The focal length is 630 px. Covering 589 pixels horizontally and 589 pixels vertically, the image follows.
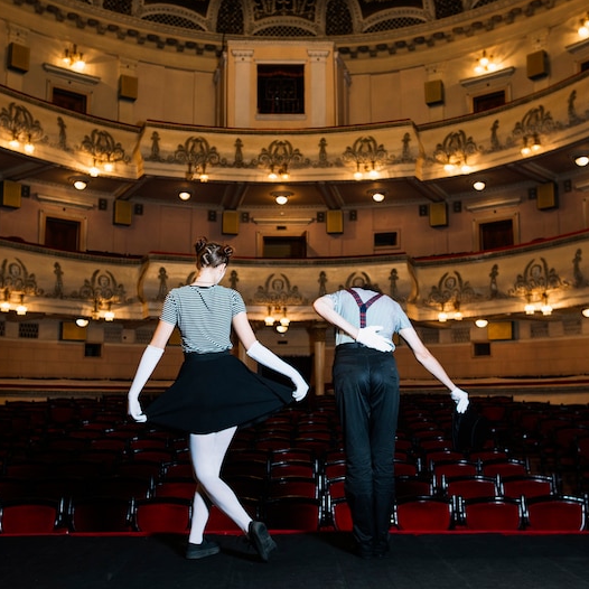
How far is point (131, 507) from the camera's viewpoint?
4696mm

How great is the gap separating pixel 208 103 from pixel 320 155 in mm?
5381

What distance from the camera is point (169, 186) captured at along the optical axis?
2132 cm

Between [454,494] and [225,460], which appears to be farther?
[225,460]

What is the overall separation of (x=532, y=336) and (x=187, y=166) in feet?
39.7

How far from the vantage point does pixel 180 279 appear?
1915cm

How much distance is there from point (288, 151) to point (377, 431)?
18389 millimetres

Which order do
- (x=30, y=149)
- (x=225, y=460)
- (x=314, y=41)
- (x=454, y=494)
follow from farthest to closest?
(x=314, y=41) → (x=30, y=149) → (x=225, y=460) → (x=454, y=494)

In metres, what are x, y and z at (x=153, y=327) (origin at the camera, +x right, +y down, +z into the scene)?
(-4.67, 1.10, 20.89)

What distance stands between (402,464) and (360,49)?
20.1m

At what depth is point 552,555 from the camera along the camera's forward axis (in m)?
3.08

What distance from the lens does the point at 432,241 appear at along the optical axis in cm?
2245

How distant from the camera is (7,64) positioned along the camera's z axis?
2048cm

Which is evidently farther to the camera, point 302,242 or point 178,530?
point 302,242

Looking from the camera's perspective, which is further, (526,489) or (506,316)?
(506,316)

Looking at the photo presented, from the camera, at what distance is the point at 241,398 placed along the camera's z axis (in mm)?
3163

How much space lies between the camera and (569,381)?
697 inches

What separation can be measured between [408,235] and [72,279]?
11.5 m

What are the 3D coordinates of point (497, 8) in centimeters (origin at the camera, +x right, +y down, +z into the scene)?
(686, -965, 2182)

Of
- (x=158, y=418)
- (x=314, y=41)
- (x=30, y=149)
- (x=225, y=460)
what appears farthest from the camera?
(x=314, y=41)

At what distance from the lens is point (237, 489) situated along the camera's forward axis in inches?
229

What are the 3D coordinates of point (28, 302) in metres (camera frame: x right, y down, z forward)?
(-7.40, 0.24, 17.45)

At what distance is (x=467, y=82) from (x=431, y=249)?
5.91 meters
